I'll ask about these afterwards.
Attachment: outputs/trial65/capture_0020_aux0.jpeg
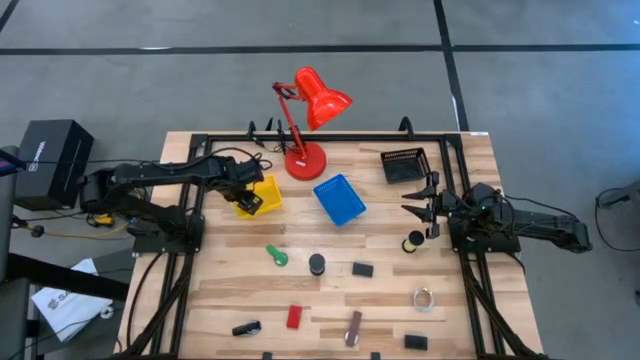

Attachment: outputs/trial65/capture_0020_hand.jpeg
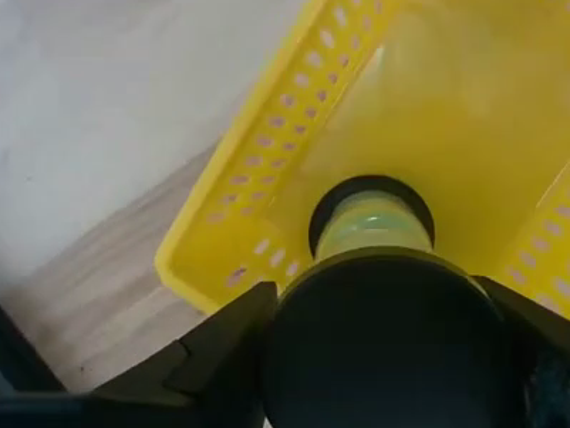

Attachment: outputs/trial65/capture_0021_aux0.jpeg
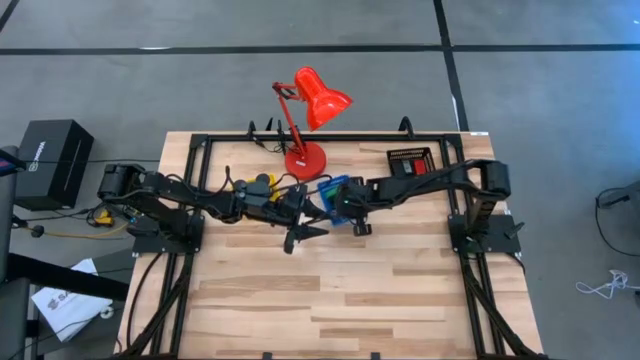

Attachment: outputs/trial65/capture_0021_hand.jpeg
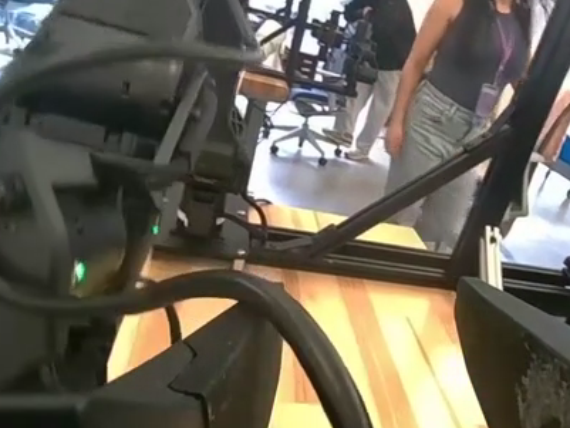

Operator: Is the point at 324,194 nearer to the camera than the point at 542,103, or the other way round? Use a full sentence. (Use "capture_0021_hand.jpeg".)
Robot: In the depth comparison of the point at 542,103 and the point at 324,194, the closer one is the point at 542,103.
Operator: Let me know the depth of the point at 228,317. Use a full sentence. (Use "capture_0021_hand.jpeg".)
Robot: Relative to the camera, the point at 228,317 sits at a depth of 3.3 inches.
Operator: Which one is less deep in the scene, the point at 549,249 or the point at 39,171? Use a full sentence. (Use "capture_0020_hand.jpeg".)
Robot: Comparing how far the point at 549,249 and the point at 39,171 are from the camera, the nearer is the point at 549,249.
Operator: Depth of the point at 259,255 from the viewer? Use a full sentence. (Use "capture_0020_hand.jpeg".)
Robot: The point at 259,255 has a depth from the camera of 6.2 inches.
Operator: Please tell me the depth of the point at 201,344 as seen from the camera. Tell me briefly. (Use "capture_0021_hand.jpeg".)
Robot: The depth at the point at 201,344 is 2.9 inches.
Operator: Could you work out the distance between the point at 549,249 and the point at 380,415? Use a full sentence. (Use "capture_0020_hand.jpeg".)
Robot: The real-world distance between the point at 549,249 and the point at 380,415 is approximately 4.1 inches.
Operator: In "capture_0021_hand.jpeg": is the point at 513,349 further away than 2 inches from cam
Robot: Yep.
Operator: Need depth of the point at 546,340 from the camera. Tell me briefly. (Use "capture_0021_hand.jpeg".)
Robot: The depth of the point at 546,340 is 2.7 inches.
